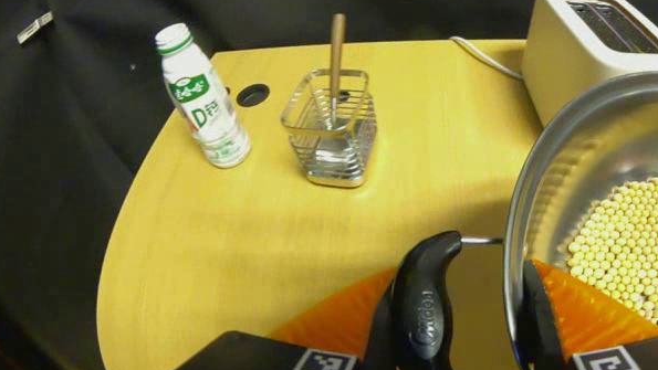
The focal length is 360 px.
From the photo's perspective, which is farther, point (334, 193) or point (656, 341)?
point (334, 193)

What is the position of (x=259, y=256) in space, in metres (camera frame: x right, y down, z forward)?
(-0.078, 0.086, 0.366)

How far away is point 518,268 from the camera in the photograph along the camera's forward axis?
0.367ft

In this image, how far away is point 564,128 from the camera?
0.132m

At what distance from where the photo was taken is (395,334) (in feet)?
0.362

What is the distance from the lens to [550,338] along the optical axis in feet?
0.256

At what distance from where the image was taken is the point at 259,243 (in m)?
0.375

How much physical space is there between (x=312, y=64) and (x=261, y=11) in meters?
0.193

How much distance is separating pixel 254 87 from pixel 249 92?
0.012 meters

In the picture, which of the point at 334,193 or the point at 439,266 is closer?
the point at 439,266

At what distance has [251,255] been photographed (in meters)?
0.367

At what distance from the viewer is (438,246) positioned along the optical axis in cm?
13.6

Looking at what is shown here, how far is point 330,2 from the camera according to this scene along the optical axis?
60.6 centimetres

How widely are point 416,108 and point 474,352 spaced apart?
34.7 cm

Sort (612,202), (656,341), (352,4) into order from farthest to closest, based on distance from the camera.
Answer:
(352,4)
(612,202)
(656,341)

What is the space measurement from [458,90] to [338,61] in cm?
19.5

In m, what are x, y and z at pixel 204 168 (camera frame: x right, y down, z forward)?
(-0.168, -0.015, 0.455)

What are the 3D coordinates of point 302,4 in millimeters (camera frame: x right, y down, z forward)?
(-77, -375, 612)

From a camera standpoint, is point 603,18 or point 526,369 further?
point 603,18

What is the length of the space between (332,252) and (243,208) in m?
0.119

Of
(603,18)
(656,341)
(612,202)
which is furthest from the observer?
(603,18)

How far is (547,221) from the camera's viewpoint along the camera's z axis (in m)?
0.156

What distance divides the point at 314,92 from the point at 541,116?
0.931 feet
